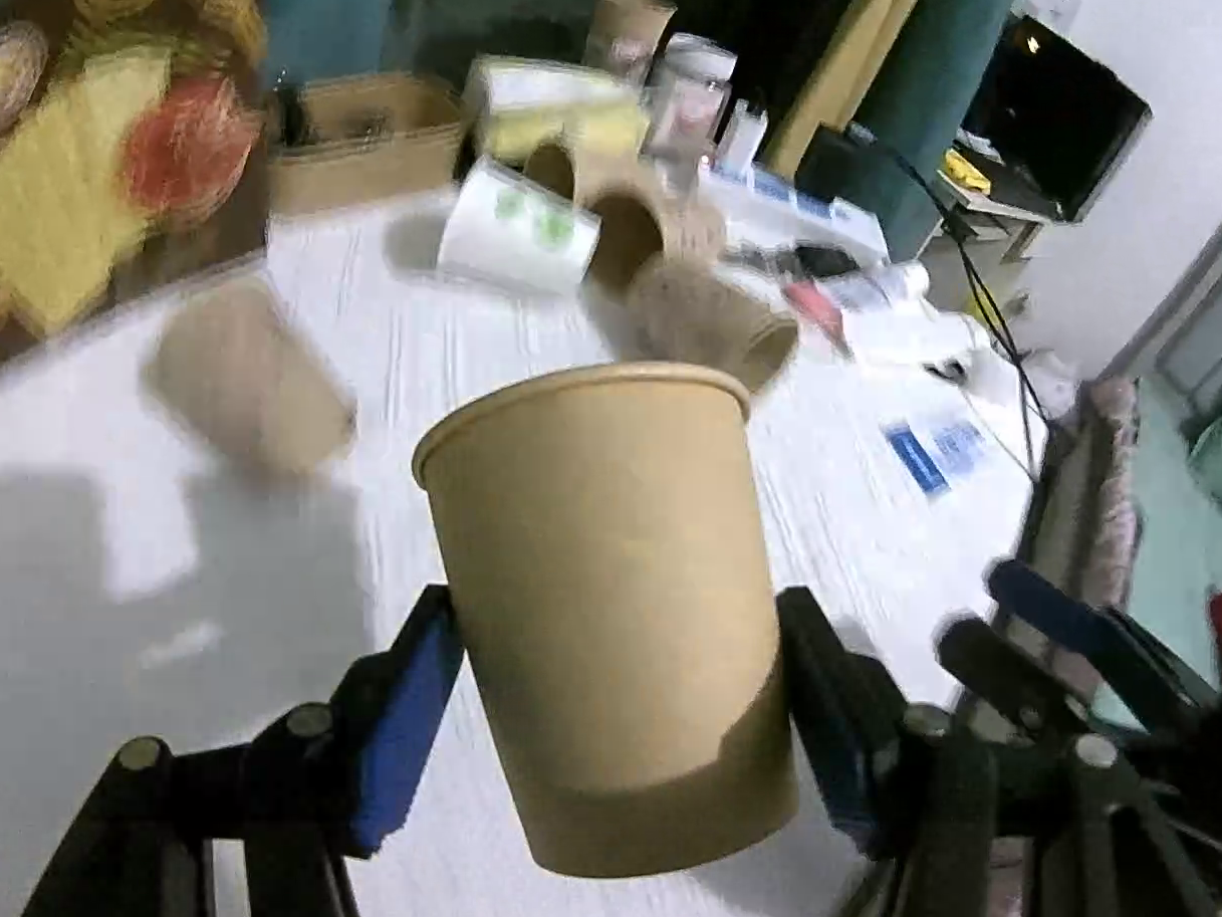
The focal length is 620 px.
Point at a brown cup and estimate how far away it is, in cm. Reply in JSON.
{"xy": [595, 512], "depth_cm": 9.1}
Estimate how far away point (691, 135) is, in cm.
54.7
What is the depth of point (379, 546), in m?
0.263
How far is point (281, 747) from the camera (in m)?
0.068
